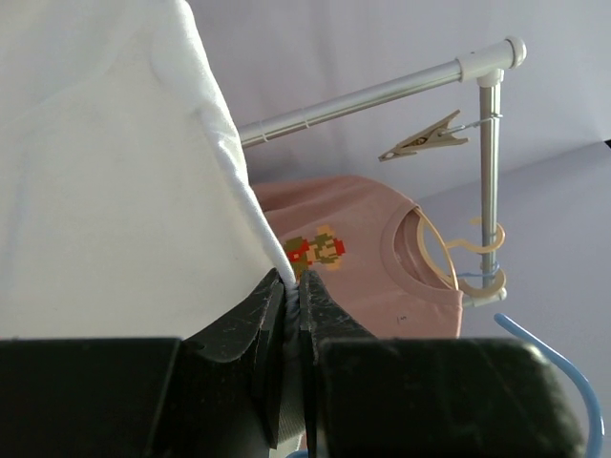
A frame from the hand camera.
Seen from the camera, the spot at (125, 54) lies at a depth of 0.17 m.
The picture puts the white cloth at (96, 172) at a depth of 0.18 m.
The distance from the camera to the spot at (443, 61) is 0.62 m.
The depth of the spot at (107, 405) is 0.03 m.
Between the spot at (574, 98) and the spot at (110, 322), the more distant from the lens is the spot at (574, 98).
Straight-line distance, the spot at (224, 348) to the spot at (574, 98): 0.92 m.
